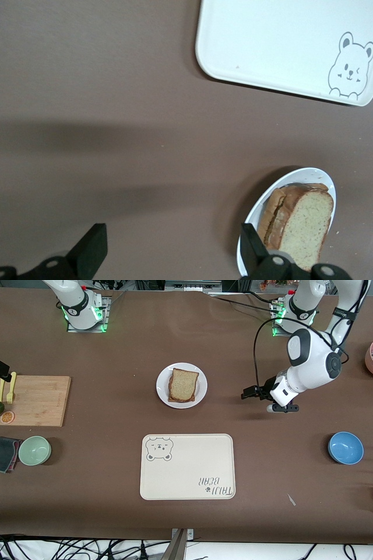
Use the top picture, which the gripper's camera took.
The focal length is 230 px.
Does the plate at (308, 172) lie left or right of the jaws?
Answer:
From what I can see, right.
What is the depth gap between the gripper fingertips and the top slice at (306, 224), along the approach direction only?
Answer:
Around 6in forward.
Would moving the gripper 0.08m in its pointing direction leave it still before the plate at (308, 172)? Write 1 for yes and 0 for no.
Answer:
1
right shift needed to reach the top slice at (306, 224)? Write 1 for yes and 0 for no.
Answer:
1
